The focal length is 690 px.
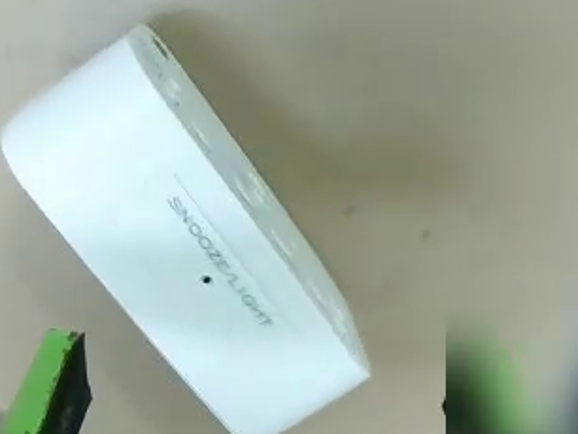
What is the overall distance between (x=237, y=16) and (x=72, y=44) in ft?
0.200

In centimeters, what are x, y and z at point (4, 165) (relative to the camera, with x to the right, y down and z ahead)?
(-11.0, -1.9, 25.2)

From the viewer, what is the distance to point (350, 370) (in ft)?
0.651

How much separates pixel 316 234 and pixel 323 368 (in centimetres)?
7.4

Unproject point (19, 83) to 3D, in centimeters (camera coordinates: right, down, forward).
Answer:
(-10.0, -4.9, 23.9)

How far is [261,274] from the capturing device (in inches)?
7.21

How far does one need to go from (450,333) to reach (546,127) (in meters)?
0.092

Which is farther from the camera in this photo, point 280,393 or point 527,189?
point 527,189

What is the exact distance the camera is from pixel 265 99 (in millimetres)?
240

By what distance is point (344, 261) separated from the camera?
0.265 meters

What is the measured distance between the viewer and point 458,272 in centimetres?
26.8

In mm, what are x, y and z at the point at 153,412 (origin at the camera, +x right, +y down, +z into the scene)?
(-58, 88, 294)

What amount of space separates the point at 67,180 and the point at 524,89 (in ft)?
0.538

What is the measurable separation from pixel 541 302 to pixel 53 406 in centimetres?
21.4

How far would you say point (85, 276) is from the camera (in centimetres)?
26.9

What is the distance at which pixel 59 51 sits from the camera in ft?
0.771

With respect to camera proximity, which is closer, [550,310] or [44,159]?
[44,159]

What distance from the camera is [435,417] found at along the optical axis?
296mm

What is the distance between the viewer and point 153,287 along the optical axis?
0.601ft

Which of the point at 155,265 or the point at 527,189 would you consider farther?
the point at 527,189

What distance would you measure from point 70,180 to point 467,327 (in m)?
0.176
